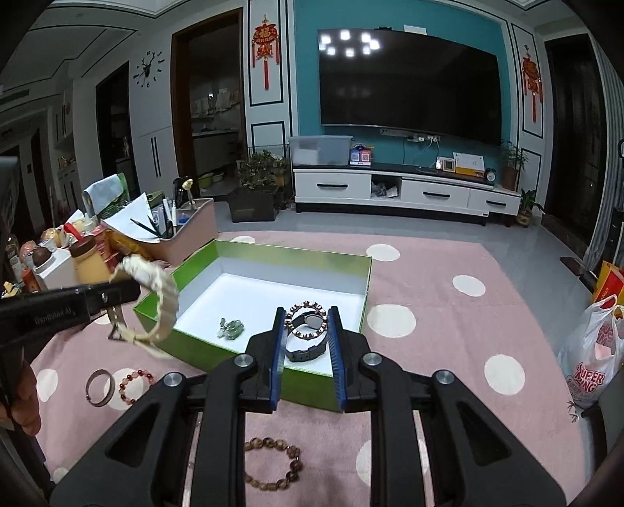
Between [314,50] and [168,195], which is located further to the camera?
[168,195]

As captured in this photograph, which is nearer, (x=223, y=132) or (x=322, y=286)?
(x=322, y=286)

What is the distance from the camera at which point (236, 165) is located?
3.68 m

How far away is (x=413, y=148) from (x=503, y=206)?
3.161 feet

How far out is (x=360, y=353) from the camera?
84 millimetres

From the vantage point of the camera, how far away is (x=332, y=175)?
1.75 m

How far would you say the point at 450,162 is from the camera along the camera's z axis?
171.4cm

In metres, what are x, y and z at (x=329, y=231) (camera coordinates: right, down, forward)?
(0.146, -0.149, 1.659)

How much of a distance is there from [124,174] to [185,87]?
2016 millimetres

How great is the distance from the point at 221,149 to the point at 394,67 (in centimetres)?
276.1

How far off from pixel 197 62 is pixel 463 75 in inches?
157.77

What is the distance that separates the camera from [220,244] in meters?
0.41

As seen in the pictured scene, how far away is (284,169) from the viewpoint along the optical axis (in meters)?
1.96

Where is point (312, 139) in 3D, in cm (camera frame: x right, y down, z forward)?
(2.9, -85.3, 166.2)

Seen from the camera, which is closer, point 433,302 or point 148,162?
point 433,302

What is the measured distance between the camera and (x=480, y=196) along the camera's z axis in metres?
1.56

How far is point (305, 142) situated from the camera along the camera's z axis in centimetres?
169.1
